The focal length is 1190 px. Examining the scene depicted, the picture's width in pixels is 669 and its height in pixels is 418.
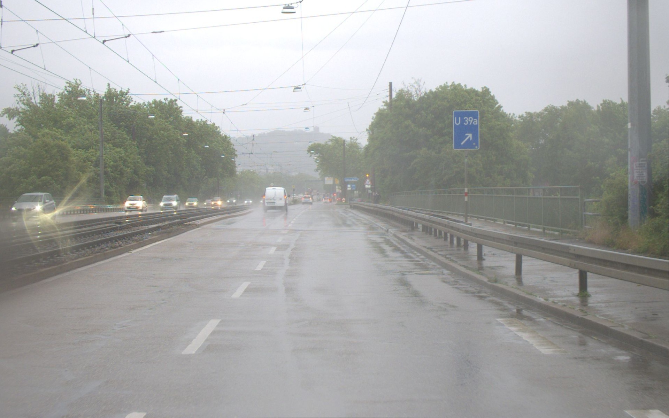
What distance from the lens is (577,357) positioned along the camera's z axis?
11.0 meters

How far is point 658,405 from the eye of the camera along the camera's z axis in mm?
8460

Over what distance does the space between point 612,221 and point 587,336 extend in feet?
60.8

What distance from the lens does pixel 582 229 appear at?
2961cm

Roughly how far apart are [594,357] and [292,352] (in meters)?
2.82

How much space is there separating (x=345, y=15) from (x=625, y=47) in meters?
6.38

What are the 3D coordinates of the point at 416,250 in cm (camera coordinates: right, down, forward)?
(195, 106, 2769)

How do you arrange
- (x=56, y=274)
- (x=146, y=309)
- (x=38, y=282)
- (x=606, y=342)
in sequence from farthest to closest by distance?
(x=56, y=274) > (x=38, y=282) > (x=146, y=309) > (x=606, y=342)

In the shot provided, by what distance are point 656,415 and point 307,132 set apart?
20145mm

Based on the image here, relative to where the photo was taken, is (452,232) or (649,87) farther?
(452,232)

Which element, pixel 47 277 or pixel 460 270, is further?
pixel 460 270

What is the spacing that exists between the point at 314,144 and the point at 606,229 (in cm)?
726

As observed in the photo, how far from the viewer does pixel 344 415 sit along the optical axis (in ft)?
26.5

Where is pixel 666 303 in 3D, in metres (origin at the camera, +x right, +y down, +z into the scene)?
(4.08, 1.20, 14.58)

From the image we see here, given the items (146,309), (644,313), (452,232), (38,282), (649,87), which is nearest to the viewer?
(644,313)

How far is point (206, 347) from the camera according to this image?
37.9ft

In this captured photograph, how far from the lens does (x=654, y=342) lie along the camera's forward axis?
37.6 feet

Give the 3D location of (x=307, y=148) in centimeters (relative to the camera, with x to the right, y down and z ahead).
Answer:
(-58, -131, 2776)

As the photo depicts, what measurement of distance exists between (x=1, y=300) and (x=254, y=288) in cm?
391

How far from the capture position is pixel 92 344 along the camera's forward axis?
11.6 m

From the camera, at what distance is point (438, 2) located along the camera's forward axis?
90.0ft

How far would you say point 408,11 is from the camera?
27.5 meters

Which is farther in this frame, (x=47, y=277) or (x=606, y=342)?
(x=47, y=277)
